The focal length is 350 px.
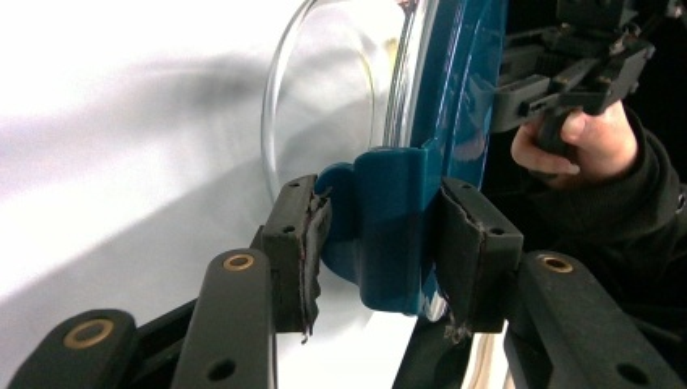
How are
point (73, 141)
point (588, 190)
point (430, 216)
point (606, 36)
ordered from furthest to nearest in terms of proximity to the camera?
point (588, 190) > point (606, 36) > point (73, 141) > point (430, 216)

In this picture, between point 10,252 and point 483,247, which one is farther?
point 10,252

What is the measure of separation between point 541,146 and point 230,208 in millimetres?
233

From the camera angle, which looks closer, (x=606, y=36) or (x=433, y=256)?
(x=433, y=256)

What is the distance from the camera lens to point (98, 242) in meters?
0.114

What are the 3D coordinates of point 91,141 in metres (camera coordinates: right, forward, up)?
(-0.090, 0.125, 0.019)

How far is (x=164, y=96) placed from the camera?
15.3 centimetres

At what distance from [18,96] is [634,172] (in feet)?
1.226

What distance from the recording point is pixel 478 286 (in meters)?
0.075

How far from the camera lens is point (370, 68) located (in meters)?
0.289

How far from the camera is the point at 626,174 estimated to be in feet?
0.910

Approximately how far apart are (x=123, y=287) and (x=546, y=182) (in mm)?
318

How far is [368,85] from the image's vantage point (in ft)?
0.924

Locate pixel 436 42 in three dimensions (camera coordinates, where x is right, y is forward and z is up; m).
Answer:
(0.027, 0.103, 0.045)

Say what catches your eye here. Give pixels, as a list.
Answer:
- round glass bowl [332, 104]

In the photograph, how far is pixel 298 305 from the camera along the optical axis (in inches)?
3.08

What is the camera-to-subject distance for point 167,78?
0.520 ft
